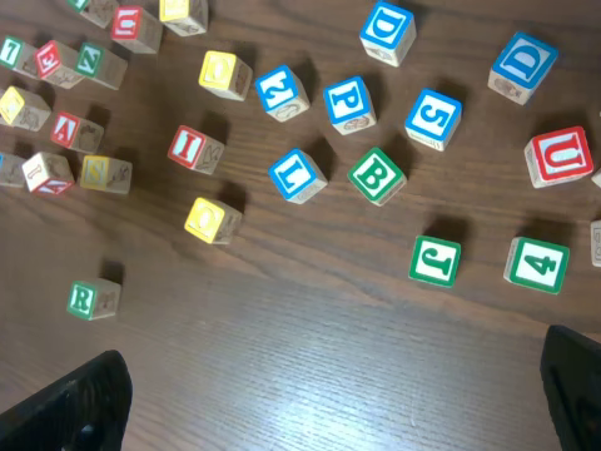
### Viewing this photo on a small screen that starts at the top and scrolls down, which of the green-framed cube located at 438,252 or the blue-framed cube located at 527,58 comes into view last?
the green-framed cube

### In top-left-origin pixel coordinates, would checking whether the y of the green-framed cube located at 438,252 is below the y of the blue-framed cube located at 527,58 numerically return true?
no

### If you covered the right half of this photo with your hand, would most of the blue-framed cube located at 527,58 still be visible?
no

